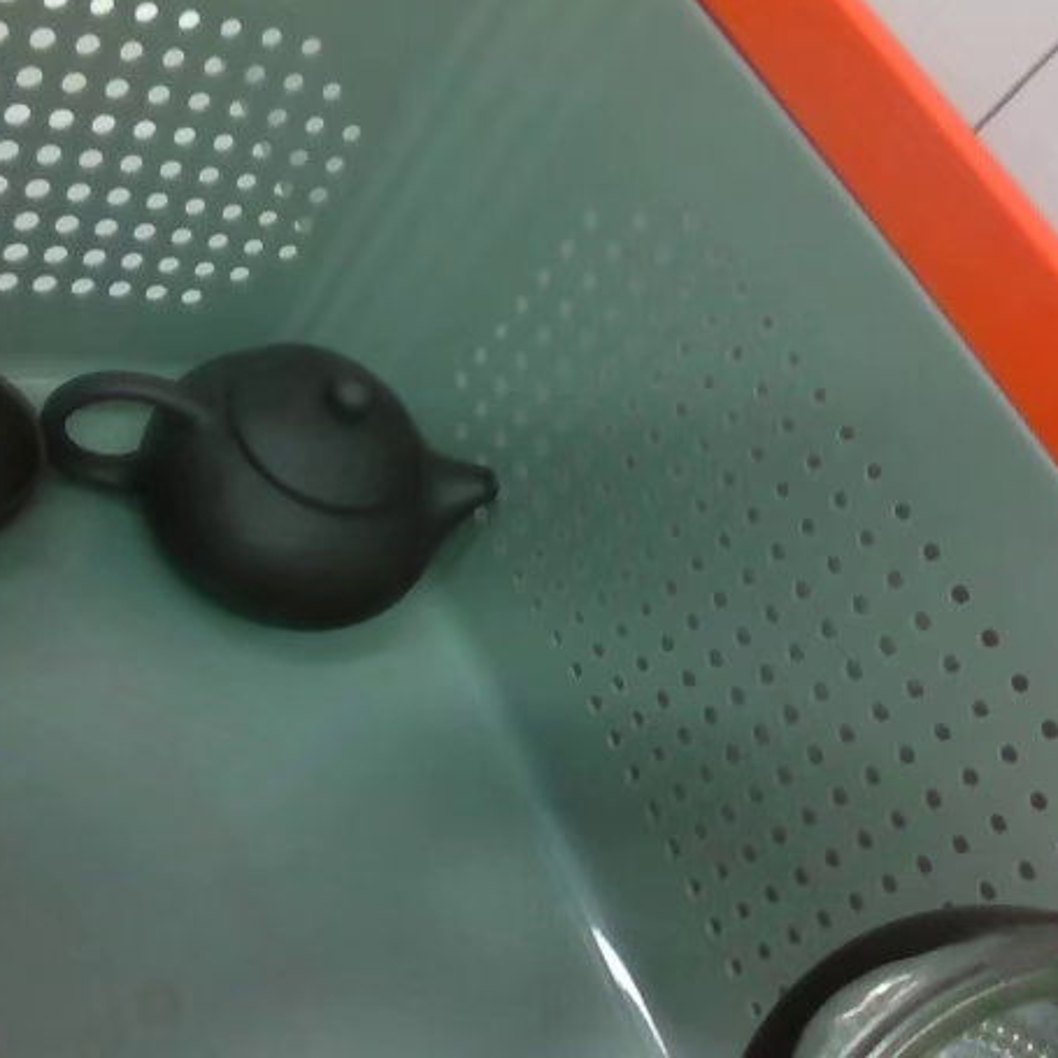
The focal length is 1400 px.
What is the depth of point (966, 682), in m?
0.280
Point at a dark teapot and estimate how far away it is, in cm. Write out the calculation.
Pixel: (289, 482)
Endpoints: (162, 379), (412, 584)
Size in pixels = √((412 − 162)² + (584 − 379)²) = 323 px
True size ≈ 8.3 cm
Depth = focal length × true size / size in pixels = 1400 × 8.3 / 323 = 36.0 cm
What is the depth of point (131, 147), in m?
0.333
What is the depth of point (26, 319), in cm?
36.3
